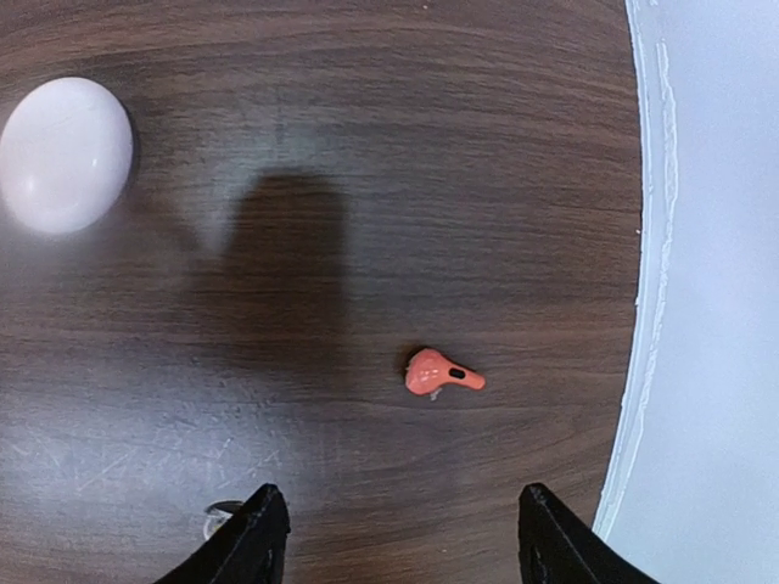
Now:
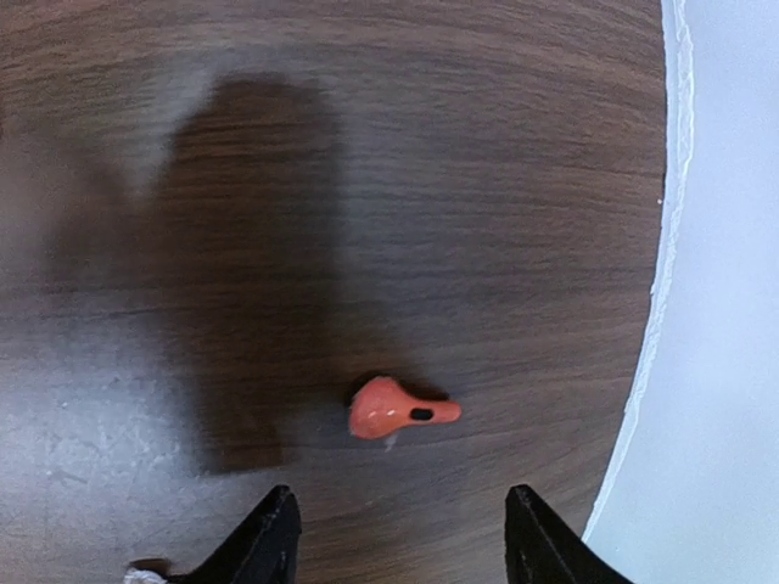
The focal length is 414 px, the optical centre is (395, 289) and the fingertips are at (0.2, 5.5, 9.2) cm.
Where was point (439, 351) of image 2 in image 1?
[470, 335]
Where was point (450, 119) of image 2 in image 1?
[477, 175]
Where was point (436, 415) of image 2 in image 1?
[468, 379]
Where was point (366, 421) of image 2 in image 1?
[419, 377]
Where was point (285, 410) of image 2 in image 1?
[360, 371]
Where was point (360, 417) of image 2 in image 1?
[414, 375]
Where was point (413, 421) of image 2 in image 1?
[451, 380]
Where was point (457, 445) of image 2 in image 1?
[483, 413]
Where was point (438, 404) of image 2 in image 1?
[469, 373]
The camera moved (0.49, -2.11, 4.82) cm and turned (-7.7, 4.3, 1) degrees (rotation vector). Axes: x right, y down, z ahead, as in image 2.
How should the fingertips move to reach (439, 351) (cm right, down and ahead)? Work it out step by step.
In image 1: (470, 335)
Lens distortion: small
Without the rotation = (470, 335) rotated by (7.7, -4.3, -1) degrees = (438, 278)
Parallax in y = 278 - 351 = -73 px
Pixels from centre = 278 - 289 = -11 px
Depth = (focal length · move down - pixels from centre · move ahead) / parallax = (414 · (-2.11) - (-11) · 4.82) / (-73) = (-873.54 - (-53.02)) / (-73) = -820.52 / (-73) = 11.2 cm
Right of the camera = (x - centre x) · depth / focal length = (439 - 395) · 11.2 / 414 = 1.2 cm
Down from the camera = (y - centre y) · depth / focal length = (351 - 289) · 11.2 / 414 = 1.7 cm
From the fingertips = (right, down, depth) - fingertips = (1.2, 1.7, 11.2) - (0.2, 5.5, 9.2) = (1.0, -3.8, 2.0) cm
If I closed now, would that point be between the fingertips? no
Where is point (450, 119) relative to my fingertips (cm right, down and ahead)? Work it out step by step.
In image 1: (477, 175)
Lens distortion: small
Without the rotation = (477, 175) rotated by (7.7, -4.3, -1) degrees = (446, 113)
Parallax in y = 113 - 119 = -6 px, too small to triangulate
Depth by eye ≈ 9.6 cm
Right of the camera ≈ 1.4 cm
Down from the camera ≈ -4.2 cm
From the fingertips = (right, down, depth) - fingertips = (1.4, -4.2, 9.6) - (0.2, 5.5, 9.2) = (1.2, -9.7, 0.4) cm
If I closed now, would that point be between the fingertips? no
